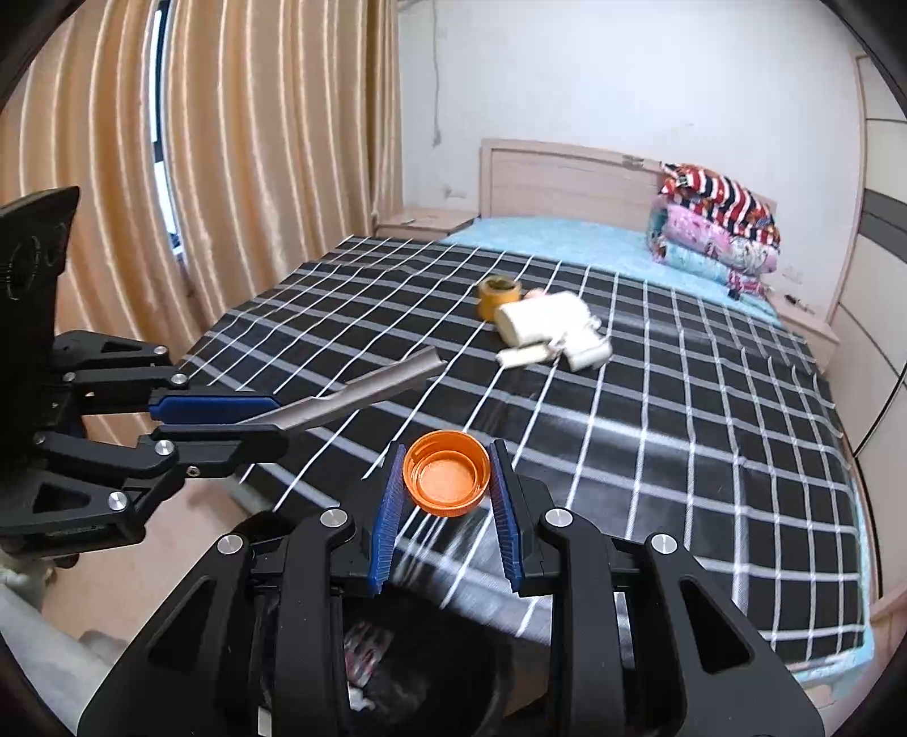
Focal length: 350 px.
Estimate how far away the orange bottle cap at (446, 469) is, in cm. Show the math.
True size ~ 3.0 cm
Endpoints: (446, 430), (446, 516)
Size in pixels = 516 - 430 = 86 px
Distance from the camera = focal length * true size / size in pixels = 350 * 3.0 / 86 = 12.2 cm
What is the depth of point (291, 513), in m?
0.220
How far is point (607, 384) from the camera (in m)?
0.310
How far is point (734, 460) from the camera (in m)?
0.223
